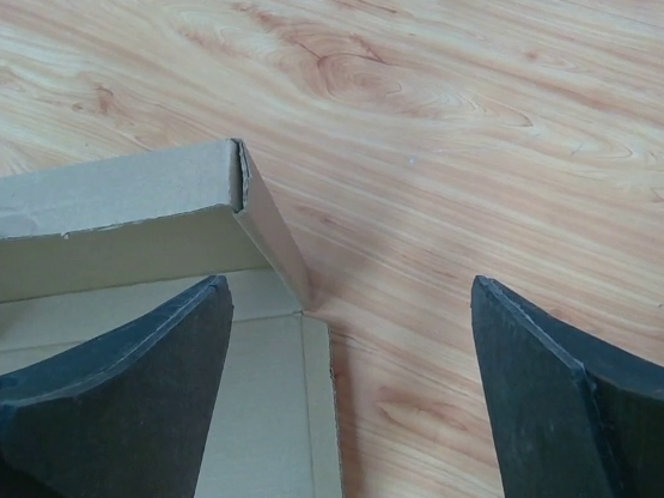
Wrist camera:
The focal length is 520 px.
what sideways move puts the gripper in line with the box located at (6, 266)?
left by 6.3 inches

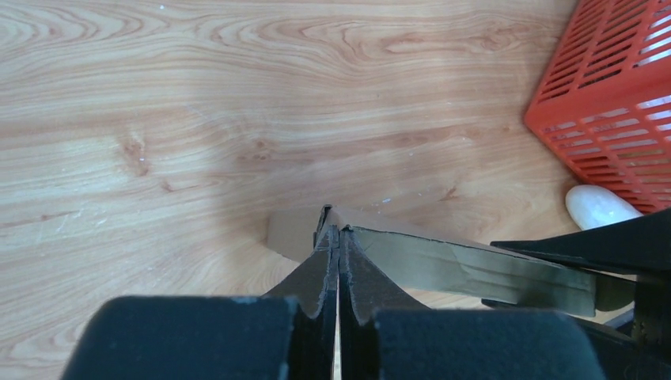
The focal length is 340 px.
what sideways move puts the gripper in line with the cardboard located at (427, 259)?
right by 1.8 inches

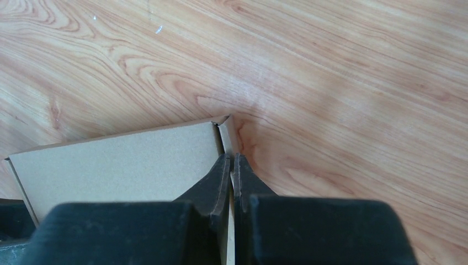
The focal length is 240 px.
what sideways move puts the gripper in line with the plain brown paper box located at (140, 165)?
left by 2.4 inches

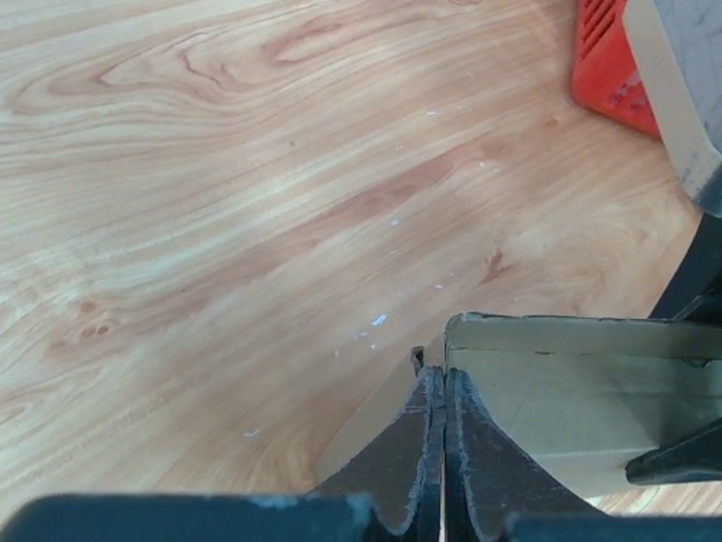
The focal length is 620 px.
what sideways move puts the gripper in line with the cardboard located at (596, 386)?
right by 1.7 inches

